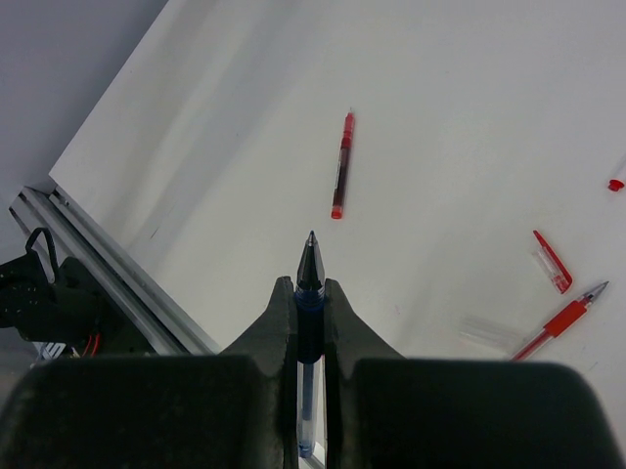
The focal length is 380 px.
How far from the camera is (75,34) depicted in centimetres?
57.2

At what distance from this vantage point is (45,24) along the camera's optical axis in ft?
1.776

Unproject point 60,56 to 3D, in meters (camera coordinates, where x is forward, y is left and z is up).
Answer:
(0.571, 0.387, 0.276)

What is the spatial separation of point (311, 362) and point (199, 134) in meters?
0.437

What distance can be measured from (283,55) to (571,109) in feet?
1.049

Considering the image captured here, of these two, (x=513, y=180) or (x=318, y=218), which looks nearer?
(x=513, y=180)

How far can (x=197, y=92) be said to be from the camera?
1.688 ft

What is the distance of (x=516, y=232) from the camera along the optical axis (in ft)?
0.998

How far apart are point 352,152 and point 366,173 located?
29 millimetres

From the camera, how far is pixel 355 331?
0.304 feet

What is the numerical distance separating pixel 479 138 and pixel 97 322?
0.456 meters

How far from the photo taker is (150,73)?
0.572 metres

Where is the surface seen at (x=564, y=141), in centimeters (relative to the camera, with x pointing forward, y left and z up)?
(31.0, -20.3, 8.0)

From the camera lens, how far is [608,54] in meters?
0.317

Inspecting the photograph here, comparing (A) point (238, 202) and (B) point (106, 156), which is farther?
(B) point (106, 156)

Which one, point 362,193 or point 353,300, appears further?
point 362,193

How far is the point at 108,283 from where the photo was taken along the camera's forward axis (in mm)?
473
